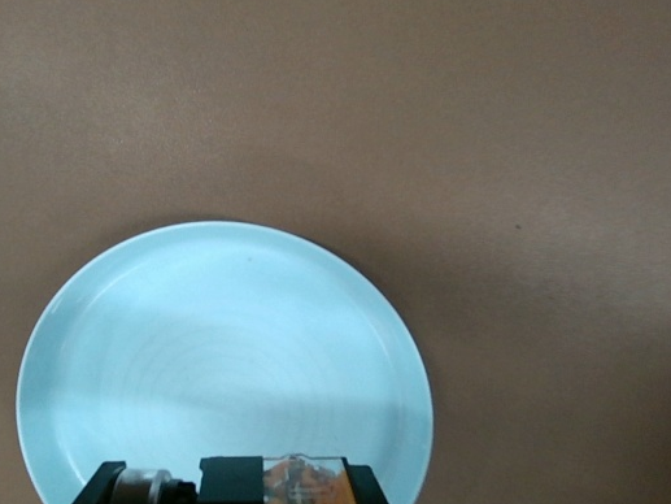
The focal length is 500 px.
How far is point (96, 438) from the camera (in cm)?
24.2
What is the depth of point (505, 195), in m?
0.215
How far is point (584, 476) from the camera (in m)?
0.244
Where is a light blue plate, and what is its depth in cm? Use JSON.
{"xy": [201, 340], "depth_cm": 22.9}
